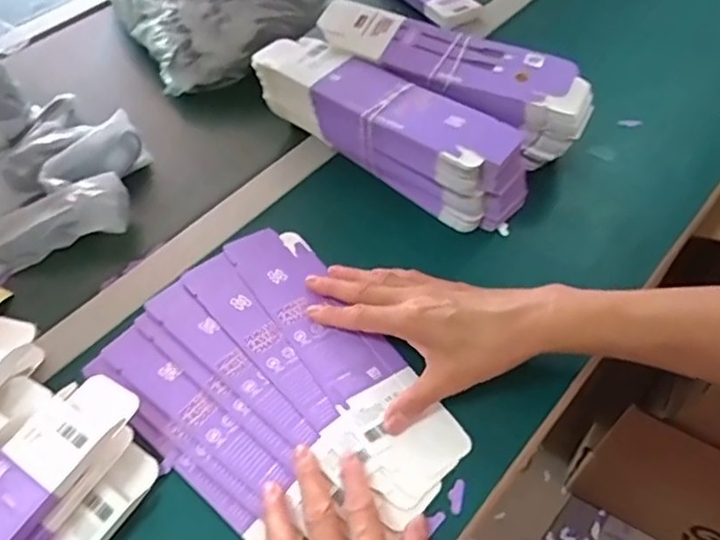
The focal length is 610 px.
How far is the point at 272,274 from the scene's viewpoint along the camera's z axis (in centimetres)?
50.9

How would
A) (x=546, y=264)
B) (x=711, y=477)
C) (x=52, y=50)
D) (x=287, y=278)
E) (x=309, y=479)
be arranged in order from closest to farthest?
(x=309, y=479)
(x=287, y=278)
(x=546, y=264)
(x=52, y=50)
(x=711, y=477)

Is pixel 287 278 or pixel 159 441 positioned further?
pixel 287 278

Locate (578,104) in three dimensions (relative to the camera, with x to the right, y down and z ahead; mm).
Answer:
(187, -143, 547)

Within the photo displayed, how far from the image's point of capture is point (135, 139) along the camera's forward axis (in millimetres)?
600

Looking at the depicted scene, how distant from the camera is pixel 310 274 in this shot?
50.5cm

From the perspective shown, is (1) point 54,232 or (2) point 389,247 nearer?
(1) point 54,232

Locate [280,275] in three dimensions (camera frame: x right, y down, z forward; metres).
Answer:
(-0.066, 0.005, 0.508)

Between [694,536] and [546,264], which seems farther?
[694,536]

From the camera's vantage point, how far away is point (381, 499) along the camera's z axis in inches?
15.54

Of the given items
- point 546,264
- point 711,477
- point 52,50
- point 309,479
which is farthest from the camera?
point 711,477

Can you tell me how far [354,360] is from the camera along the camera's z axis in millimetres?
459

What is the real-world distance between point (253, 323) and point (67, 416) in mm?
150

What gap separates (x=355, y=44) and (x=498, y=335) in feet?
1.065

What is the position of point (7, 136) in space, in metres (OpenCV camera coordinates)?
(-0.348, -0.132, 0.584)

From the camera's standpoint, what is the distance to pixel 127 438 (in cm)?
40.5

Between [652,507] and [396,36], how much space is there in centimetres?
83.9

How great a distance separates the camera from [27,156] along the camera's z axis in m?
0.560

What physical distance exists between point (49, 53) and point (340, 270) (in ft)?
1.586

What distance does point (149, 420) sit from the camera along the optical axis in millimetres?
427

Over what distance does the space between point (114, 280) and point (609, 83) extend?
47.21 inches

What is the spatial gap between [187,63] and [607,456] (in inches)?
32.32

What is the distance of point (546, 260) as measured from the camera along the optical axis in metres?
0.620
